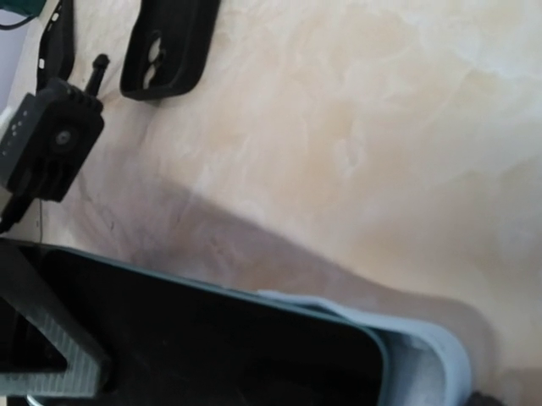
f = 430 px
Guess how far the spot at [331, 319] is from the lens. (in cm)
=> The depth is 11.5 centimetres.
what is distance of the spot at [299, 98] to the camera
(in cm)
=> About 15.8 centimetres from the camera.
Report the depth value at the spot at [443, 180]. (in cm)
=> I'd estimate 11.3 centimetres.
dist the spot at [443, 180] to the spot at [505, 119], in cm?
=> It comes to 2.3 centimetres.
